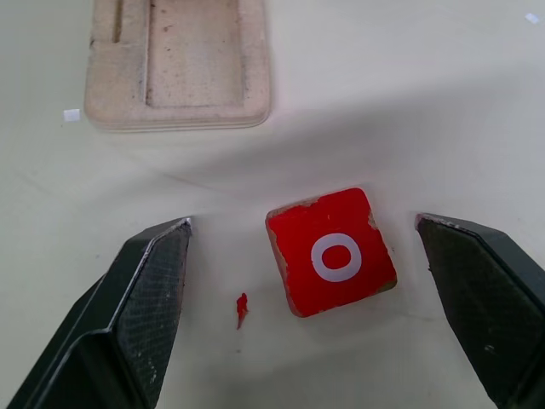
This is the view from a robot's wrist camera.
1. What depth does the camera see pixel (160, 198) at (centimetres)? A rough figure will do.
Roughly 11 centimetres from the viewpoint.
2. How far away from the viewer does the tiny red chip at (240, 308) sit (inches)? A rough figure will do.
4 inches from the camera.
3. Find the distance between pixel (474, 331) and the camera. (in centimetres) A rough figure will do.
Roughly 8 centimetres.
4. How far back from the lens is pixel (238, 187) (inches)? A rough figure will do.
The camera is 4 inches from pixel (238, 187).
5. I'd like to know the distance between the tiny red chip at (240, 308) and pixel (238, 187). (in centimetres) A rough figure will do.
roughly 4 centimetres
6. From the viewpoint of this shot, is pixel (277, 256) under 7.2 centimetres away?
no
